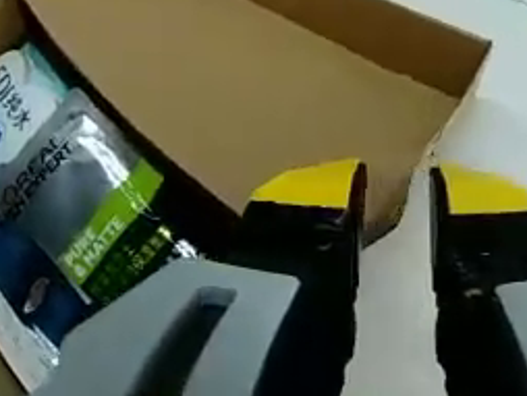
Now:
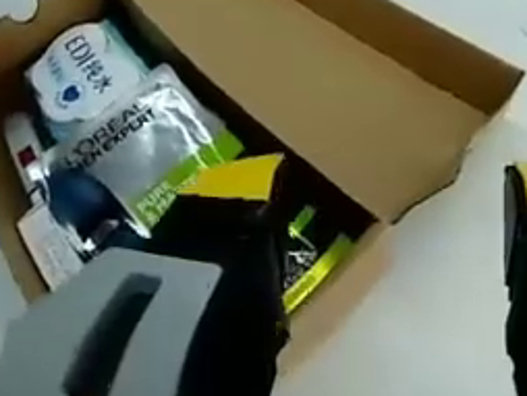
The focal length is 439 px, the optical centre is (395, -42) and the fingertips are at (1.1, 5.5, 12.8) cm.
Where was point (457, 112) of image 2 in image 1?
[418, 98]
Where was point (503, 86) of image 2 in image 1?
[468, 60]
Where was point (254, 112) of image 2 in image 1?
[152, 137]
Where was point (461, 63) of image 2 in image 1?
[418, 40]
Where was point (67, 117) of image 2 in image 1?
out of view
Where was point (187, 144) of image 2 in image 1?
[107, 180]
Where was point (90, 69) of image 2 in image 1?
[10, 104]
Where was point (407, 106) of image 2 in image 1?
[361, 98]
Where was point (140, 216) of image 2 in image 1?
[69, 271]
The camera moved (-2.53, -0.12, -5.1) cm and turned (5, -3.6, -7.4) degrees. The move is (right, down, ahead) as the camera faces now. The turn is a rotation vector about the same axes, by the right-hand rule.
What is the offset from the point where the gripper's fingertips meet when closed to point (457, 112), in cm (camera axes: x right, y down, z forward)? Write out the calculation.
Match in image 1: (418, 98)
Lens distortion: too large to triangulate
Depth ≈ 28.2 cm
Right of the camera ≈ 4.2 cm
Down from the camera ≈ 10.5 cm
From the fingertips = (right, down, depth) − fingertips = (4.2, 10.5, 28.2) − (1.1, 5.5, 12.8) = (3.1, 5.0, 15.4) cm
Would the fingertips close on that exact spot? no
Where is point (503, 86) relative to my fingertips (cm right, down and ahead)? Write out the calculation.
Match in image 1: (468, 60)
Lens distortion: too large to triangulate
Depth ≈ 28.8 cm
Right of the camera ≈ 7.4 cm
Down from the camera ≈ 8.8 cm
From the fingertips = (right, down, depth) − fingertips = (7.4, 8.8, 28.8) − (1.1, 5.5, 12.8) = (6.3, 3.3, 16.0) cm
Would the fingertips close on that exact spot? no
